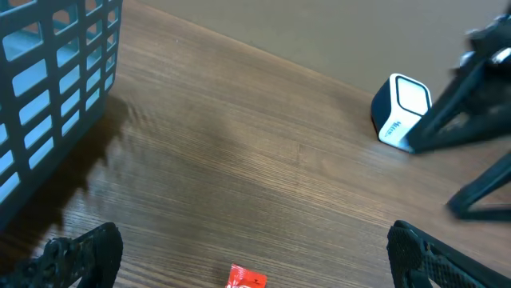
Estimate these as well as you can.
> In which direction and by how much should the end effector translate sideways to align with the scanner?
25.0 cm to the right.
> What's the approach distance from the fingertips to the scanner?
34.9 cm.
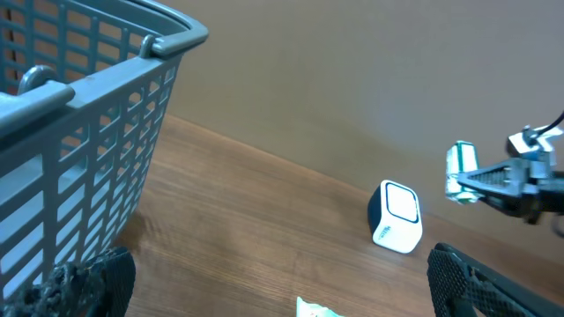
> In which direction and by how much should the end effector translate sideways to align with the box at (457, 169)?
27.4 cm to the right.
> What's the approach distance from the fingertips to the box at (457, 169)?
32.2 cm.
